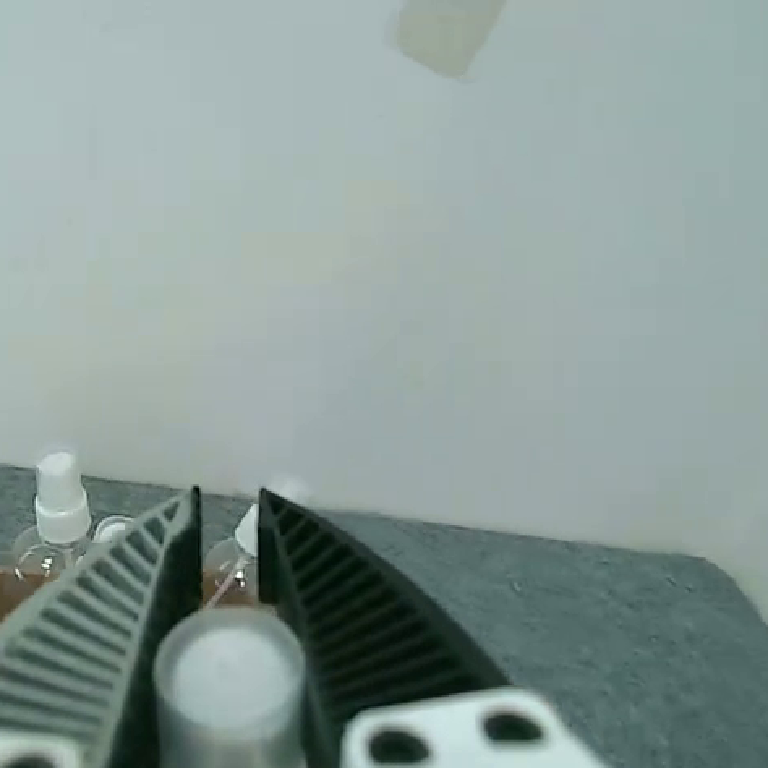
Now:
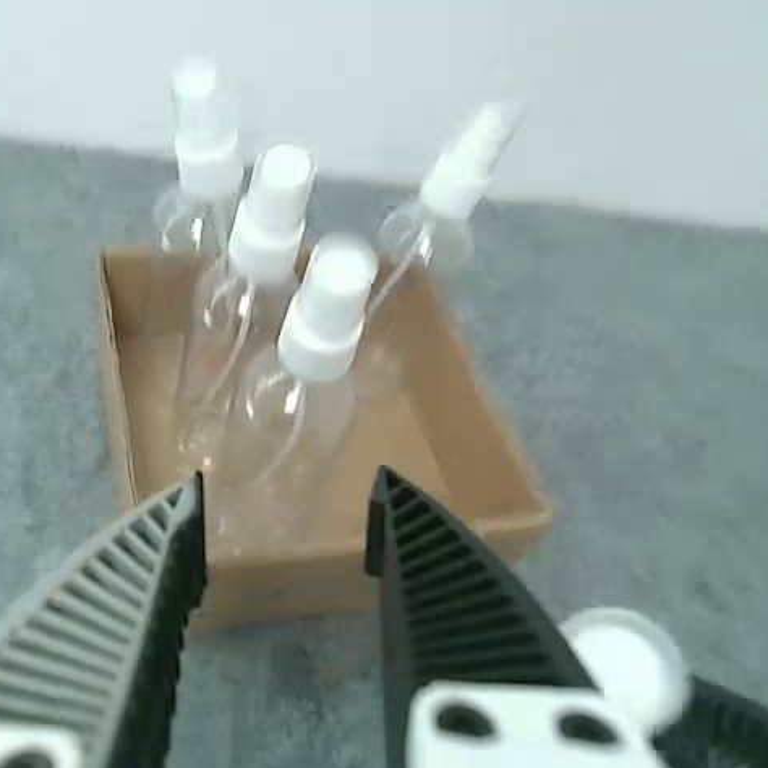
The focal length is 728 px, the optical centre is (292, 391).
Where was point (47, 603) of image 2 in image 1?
on the gripper
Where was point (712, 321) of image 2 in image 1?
[486, 624]
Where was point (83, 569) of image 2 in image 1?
on the gripper
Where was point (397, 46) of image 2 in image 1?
[232, 397]
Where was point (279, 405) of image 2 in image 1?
hidden
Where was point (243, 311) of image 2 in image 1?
hidden
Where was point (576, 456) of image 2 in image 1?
hidden
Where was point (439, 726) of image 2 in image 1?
on the gripper
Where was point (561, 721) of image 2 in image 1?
on the gripper
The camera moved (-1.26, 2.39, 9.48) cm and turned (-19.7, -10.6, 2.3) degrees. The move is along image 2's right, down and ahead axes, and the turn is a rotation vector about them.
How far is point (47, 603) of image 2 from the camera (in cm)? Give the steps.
In image 1: it moves with the camera, so can't triangulate
Depth by eye ≈ 9.7 cm
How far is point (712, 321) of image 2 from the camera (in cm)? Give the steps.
In image 1: (486, 624)
Lens distortion: small
With the camera's turn undone = (486, 624) rotated by (19.7, 10.6, -2.3) degrees = (632, 362)
Parallax in x = 632 − 712 = -80 px
Pixels from centre = 632 − 292 = 340 px
Depth = (focal length × move right − pixels from centre × move ahead) ÷ parallax = (728 × (-1.26) − 340 × 9.48) ÷ (-80) = (-917.28 − 3223.2) ÷ (-80) = -4140.48 ÷ (-80) = 51.8 cm
